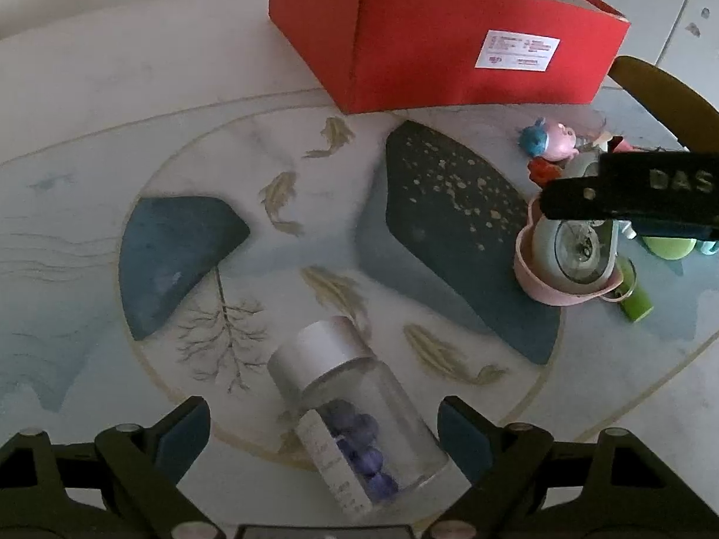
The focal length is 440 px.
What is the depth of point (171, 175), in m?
0.252
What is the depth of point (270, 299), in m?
0.209
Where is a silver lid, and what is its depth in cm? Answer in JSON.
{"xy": [324, 345], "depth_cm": 14.2}
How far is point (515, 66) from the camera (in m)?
0.295
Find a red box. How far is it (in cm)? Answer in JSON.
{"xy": [393, 16], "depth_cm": 23.1}
